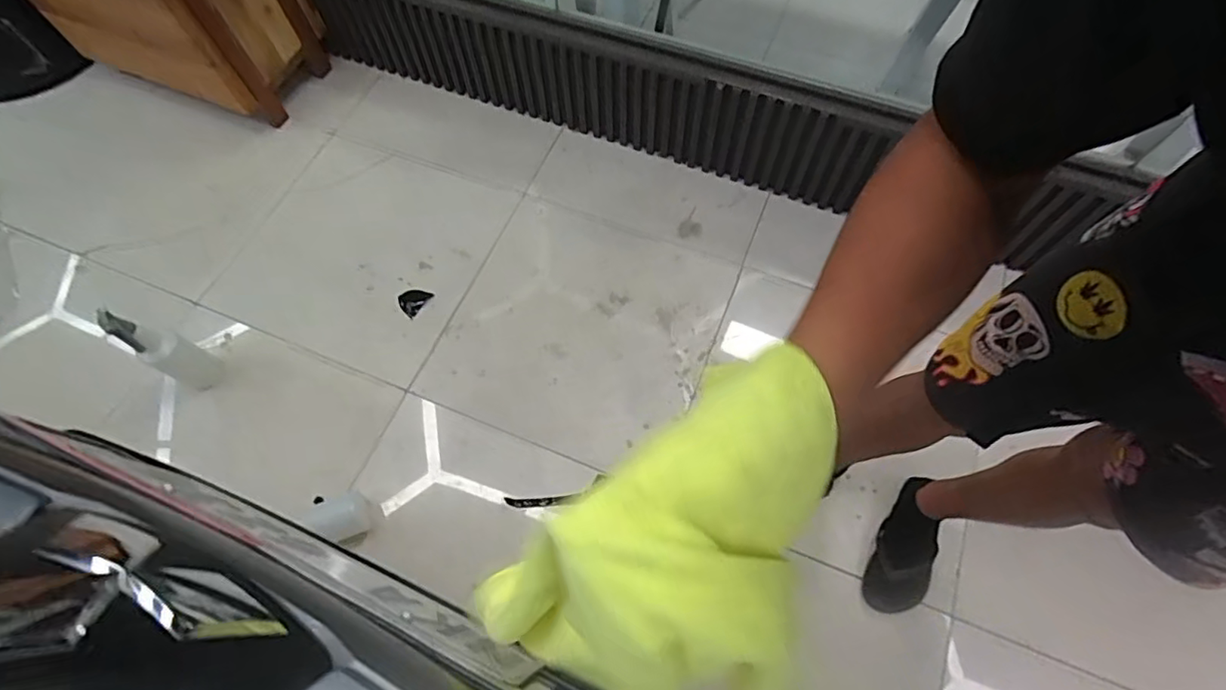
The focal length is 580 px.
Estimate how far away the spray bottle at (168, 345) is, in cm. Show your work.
Edge pixels: (97, 312), (220, 381)
Actual span ≈ 29.5 cm
Span in the image = √((220 − 97)² + (381 − 312)²) = 141 px
Depth = focal length × actual span ÷ span in the image = 580 × 29.5 ÷ 141 = 121.3 cm
